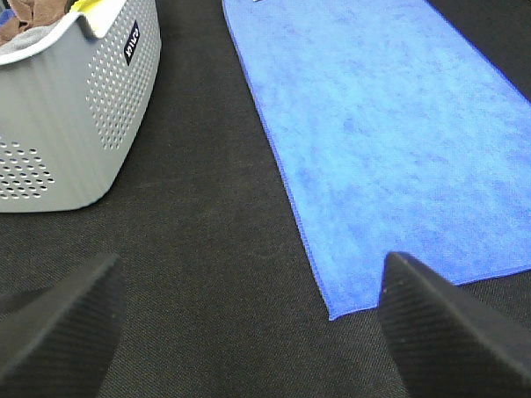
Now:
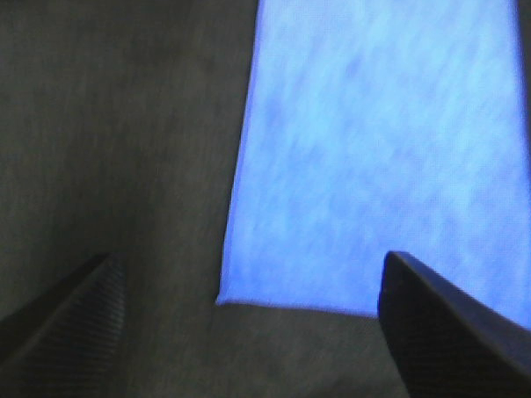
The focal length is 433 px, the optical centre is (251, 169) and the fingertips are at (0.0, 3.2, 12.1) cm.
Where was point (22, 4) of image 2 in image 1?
[123, 194]
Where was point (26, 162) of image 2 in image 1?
[162, 280]
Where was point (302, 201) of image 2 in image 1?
[360, 224]
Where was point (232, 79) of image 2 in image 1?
[267, 172]
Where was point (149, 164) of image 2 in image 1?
[236, 248]
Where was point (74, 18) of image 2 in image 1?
[154, 187]
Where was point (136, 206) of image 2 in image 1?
[240, 278]
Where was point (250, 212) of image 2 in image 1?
[323, 248]
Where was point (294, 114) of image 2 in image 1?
[320, 172]
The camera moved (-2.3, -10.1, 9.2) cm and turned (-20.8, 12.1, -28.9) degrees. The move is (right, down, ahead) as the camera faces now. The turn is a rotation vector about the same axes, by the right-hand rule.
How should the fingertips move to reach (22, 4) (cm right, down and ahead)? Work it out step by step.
Match in image 1: (123, 194)
Lens distortion: small
With the camera's turn undone = (123, 194) rotated by (20.8, -12.1, 28.9) degrees = (52, -71)
Disparity in y = -71 − 4 = -75 px
Pixels from centre = -71 − 169 = -240 px
Depth = (focal length × move down − pixels from centre × move ahead) / disparity = (433 × (-10.1) − (-240) × 9.2) / (-75) = (-4373.3 − (-2208)) / (-75) = -2165.3 / (-75) = 28.9 cm
Right of the camera ≈ -15.2 cm
Down from the camera ≈ -10.9 cm
From the fingertips = (right, down, depth) − fingertips = (-15.2, -10.9, 28.9) − (0.0, 3.2, 12.1) = (-15.2, -14.1, 16.8) cm
Would the fingertips close on that exact spot? no
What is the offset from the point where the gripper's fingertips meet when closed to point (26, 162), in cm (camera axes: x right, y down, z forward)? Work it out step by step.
Match in image 1: (162, 280)
Lens distortion: small
With the camera's turn undone = (162, 280) rotated by (20.8, -12.1, 28.9) degrees = (58, 44)
Disparity in y = 44 − 162 = -118 px
Pixels from centre = 44 − 169 = -125 px
Depth = (focal length × move down − pixels from centre × move ahead) / disparity = (433 × (-10.1) − (-125) × 9.2) / (-118) = (-4373.3 − (-1150)) / (-118) = -3223.3 / (-118) = 27.3 cm
Right of the camera ≈ -14.0 cm
Down from the camera ≈ -0.4 cm
From the fingertips = (right, down, depth) − fingertips = (-14.0, -0.4, 27.3) − (0.0, 3.2, 12.1) = (-14.0, -3.6, 15.2) cm
Would the fingertips close on that exact spot? no
